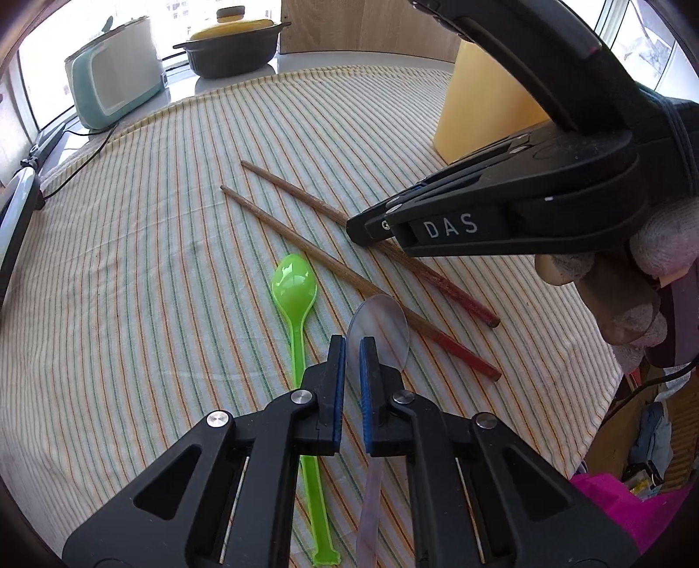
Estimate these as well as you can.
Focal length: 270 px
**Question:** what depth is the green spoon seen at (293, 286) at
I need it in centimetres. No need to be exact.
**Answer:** 14 centimeters

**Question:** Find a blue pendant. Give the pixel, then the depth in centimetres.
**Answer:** No blue pendant in view, so I can't say.

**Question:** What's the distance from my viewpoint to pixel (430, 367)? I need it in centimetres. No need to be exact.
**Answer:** 14 centimeters

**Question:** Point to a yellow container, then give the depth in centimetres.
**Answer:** (480, 101), 16 centimeters

